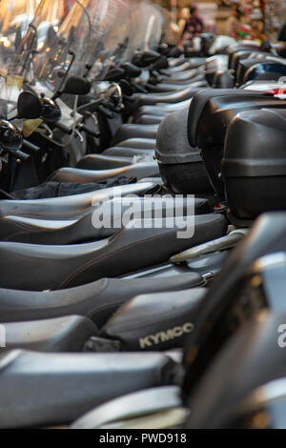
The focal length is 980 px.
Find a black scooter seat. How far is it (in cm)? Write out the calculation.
Pixel: (106, 173)
Endpoints: (50, 178), (158, 169)
Size in pixels = √((158 - 50)² + (178 - 169)²) = 108 px
Actual size ≈ 52.3 cm
Distance from the camera = focal length × actual size / size in pixels = 980 × 52.3 / 108 = 474.6 cm
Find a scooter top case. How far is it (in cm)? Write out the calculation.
Pixel: (180, 157)
Endpoints: (167, 116), (192, 193)
Size in pixels = √((192 - 167)² + (193 - 116)²) = 81 px
Actual size ≈ 30.6 cm
Distance from the camera = focal length × actual size / size in pixels = 980 × 30.6 / 81 = 370.2 cm
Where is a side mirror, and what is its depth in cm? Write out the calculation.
Pixel: (76, 86)
Endpoints: (64, 86), (90, 86)
Size in pixels = 90 - 64 = 26 px
Actual size ≈ 12.5 cm
Distance from the camera = focal length × actual size / size in pixels = 980 × 12.5 / 26 = 471.2 cm
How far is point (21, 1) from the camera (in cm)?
405.4
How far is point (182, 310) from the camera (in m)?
2.77
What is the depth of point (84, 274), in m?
3.26
